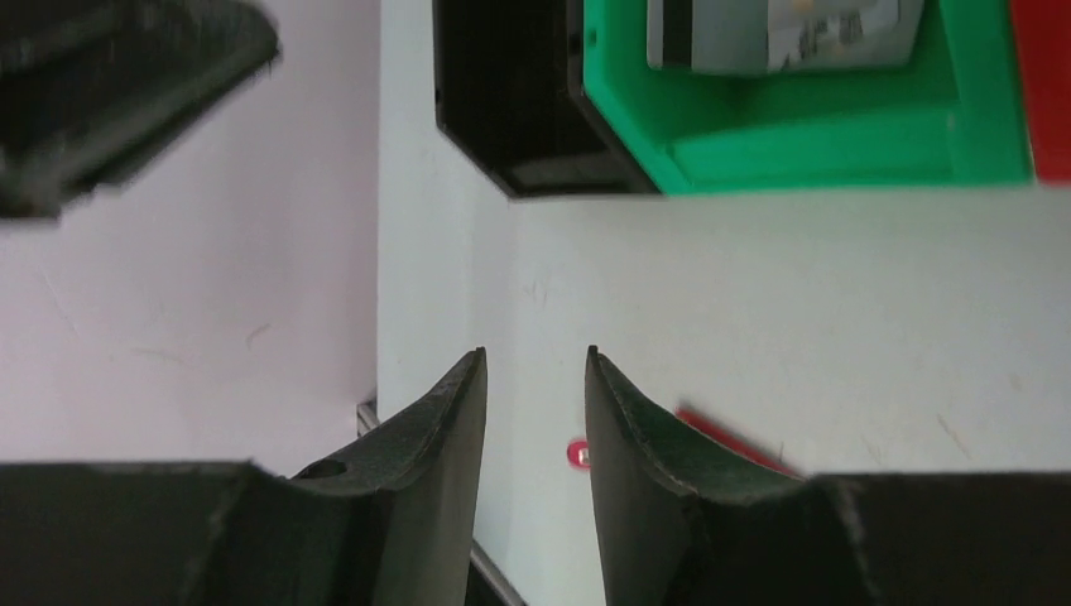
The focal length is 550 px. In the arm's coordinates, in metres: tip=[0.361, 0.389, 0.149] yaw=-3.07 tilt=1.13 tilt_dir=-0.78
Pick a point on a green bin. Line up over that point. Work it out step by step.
Green bin: at (920, 125)
Going straight down, the gripper lands at: (794, 317)
Offset right in the picture ≈ 0.057 m
Offset up in the picture ≈ 0.065 m
Picture right, in the arm's axes = (cos(yaw), sin(yaw)) = (cos(-3.07), sin(-3.07)) = (-0.997, -0.072)
Picture up, in the arm's axes = (-sin(yaw), cos(yaw)) = (0.072, -0.997)
Move = offset right × picture right + offset up × picture up = 0.057 × (-0.997, -0.072) + 0.065 × (0.072, -0.997) = (-0.052, -0.069) m
New position = tip + move = (0.361, 0.389) + (-0.052, -0.069) = (0.309, 0.320) m
Length of the move = √((-0.052)² + (-0.069)²) = 0.086 m
Already lined up (within 0.02 m)? 0.086 ≥ 0.02, so no
